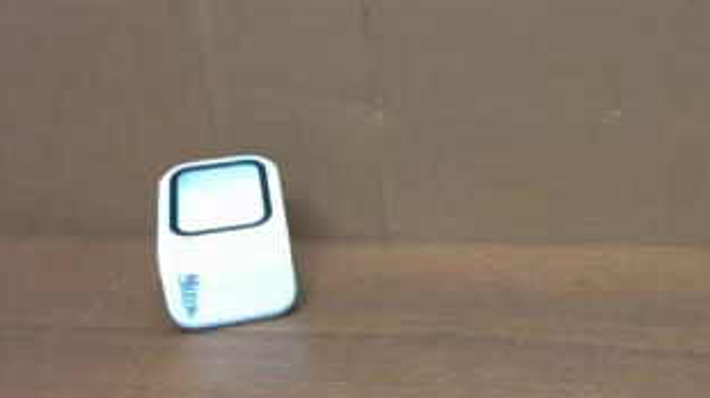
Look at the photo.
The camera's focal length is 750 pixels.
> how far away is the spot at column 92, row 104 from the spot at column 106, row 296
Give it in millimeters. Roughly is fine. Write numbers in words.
one hundred ninety millimetres
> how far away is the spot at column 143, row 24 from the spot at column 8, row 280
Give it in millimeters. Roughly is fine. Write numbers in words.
two hundred forty-six millimetres
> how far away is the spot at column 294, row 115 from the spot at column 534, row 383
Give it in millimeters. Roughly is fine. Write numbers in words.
three hundred twenty-eight millimetres
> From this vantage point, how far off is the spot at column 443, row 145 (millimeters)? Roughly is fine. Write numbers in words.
six hundred twenty-three millimetres
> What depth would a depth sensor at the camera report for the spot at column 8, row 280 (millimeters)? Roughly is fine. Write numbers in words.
six hundred seventy-six millimetres
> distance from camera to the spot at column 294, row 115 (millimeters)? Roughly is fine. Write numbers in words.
six hundred fifty-six millimetres
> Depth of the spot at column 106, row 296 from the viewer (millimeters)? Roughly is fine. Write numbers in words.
six hundred twenty-two millimetres
